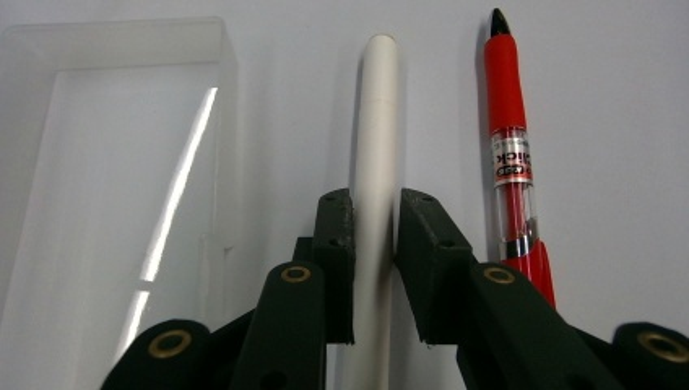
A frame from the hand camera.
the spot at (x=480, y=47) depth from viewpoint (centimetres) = 13.7
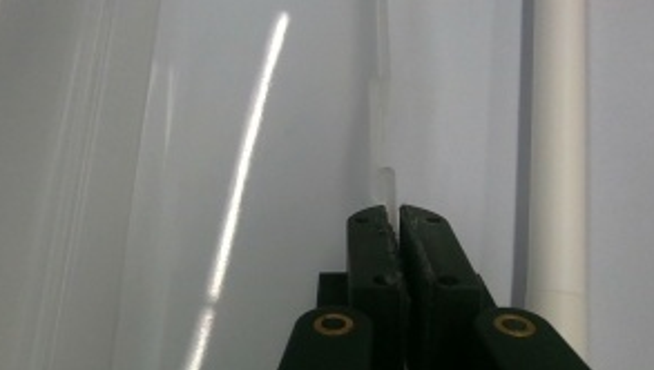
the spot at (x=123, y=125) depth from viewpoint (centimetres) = 14.1
